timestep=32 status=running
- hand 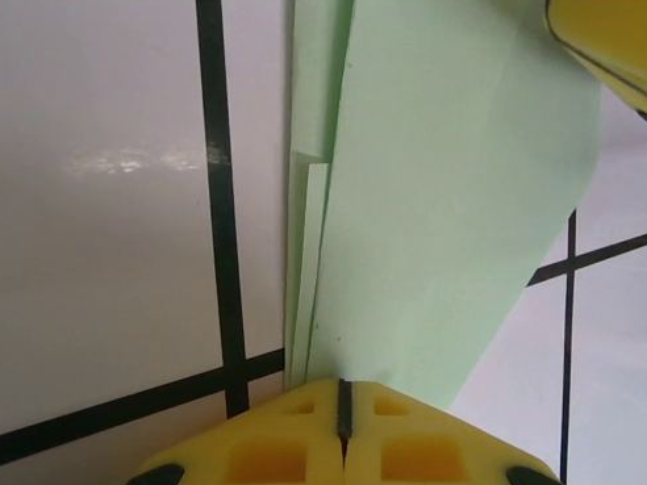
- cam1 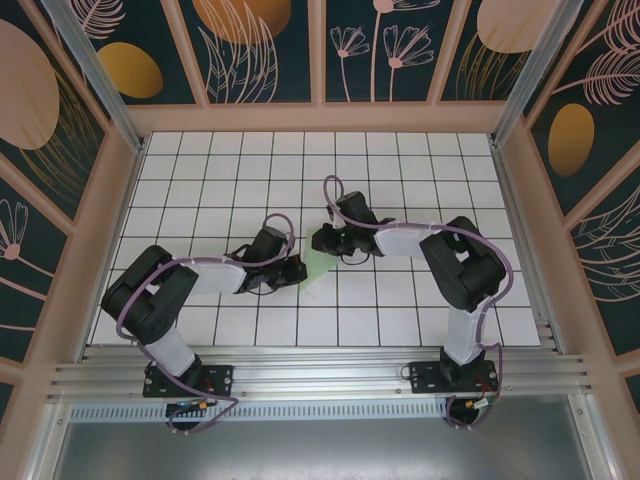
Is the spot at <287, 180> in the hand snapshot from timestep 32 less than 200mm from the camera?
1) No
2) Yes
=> 2
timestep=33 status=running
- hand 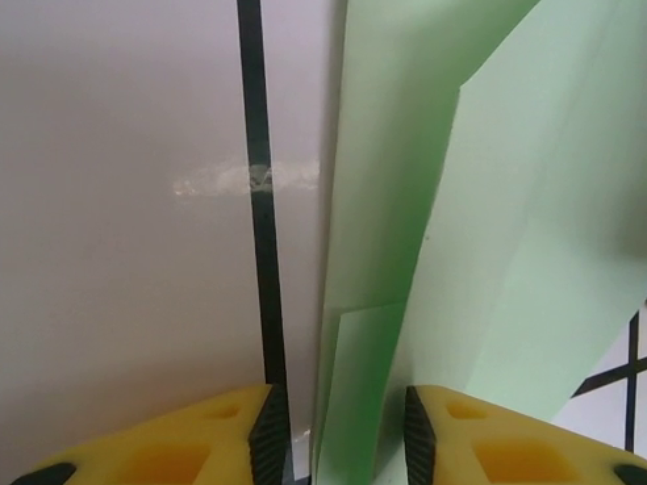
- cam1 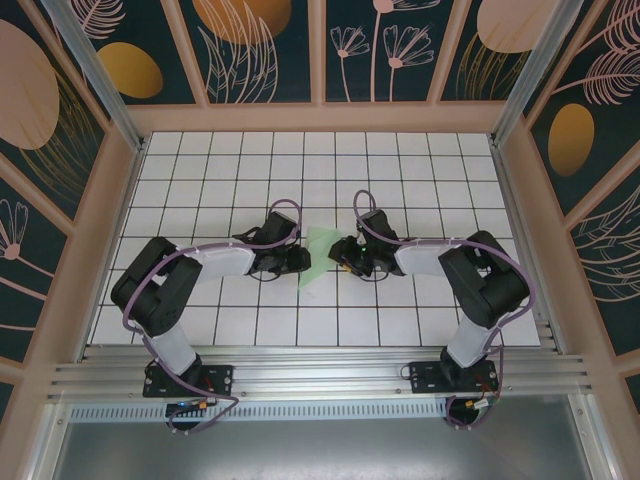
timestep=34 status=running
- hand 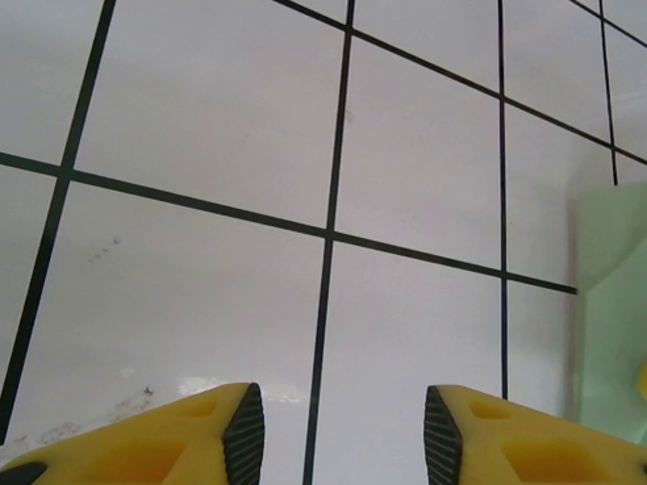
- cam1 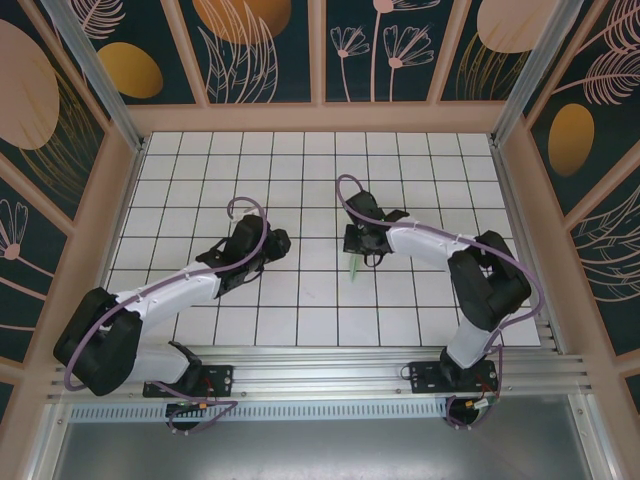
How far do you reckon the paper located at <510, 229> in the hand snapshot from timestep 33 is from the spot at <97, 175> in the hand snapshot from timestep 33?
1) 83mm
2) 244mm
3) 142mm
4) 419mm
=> 1
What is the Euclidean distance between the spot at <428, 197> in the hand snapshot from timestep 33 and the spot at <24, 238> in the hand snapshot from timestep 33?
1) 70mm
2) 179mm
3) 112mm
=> 1
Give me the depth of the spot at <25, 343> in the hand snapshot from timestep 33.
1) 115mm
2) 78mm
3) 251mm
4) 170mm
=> 2
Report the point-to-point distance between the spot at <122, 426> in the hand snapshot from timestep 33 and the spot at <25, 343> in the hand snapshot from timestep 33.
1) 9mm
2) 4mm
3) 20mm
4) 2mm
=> 3
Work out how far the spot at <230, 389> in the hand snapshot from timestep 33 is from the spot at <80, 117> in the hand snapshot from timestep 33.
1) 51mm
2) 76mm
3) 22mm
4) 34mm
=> 1
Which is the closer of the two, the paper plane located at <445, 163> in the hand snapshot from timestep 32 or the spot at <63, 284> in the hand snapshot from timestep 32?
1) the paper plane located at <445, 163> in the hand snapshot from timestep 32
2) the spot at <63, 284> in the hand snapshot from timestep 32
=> 2
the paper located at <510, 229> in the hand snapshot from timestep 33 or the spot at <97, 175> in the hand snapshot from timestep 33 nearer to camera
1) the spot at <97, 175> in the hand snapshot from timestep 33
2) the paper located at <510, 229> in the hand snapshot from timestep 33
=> 1
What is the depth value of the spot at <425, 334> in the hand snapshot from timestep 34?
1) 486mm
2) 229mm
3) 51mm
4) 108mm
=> 2
